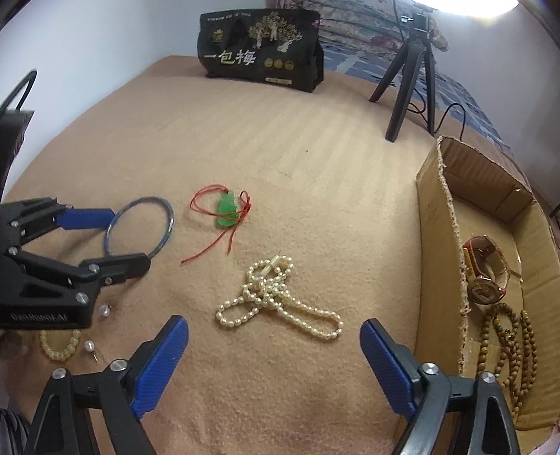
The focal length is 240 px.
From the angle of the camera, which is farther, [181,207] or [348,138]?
[348,138]

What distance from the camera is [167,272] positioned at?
15.3 centimetres

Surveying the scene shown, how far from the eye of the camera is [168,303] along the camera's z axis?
0.140 metres

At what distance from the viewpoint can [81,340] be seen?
0.116 metres

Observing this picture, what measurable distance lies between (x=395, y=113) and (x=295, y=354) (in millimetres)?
311

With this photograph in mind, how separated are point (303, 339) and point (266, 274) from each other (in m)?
0.048

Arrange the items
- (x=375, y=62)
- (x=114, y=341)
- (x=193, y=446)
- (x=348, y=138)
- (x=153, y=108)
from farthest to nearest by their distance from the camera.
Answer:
(x=375, y=62) > (x=153, y=108) > (x=348, y=138) > (x=114, y=341) > (x=193, y=446)

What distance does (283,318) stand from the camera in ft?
0.458

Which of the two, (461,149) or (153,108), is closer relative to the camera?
(461,149)

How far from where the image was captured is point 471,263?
143 millimetres

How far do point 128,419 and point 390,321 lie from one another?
0.510ft

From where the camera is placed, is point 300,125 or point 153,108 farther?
point 153,108

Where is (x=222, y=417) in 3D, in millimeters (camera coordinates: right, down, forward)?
(-33, 110, 100)

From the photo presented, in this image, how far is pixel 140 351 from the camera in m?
0.071

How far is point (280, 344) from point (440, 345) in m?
0.095

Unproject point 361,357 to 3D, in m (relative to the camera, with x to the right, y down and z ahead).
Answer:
(0.052, 0.080, 0.125)

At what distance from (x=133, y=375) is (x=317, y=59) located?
1.415 feet

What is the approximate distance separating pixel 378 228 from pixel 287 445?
17.3cm

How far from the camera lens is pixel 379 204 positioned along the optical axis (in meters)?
0.198

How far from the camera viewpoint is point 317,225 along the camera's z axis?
18.1 centimetres

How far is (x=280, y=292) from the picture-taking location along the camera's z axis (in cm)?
14.4

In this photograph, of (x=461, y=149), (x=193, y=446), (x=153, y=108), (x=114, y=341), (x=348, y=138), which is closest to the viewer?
(x=193, y=446)

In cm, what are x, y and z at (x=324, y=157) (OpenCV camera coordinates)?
(4.6, -7.3, 23.4)
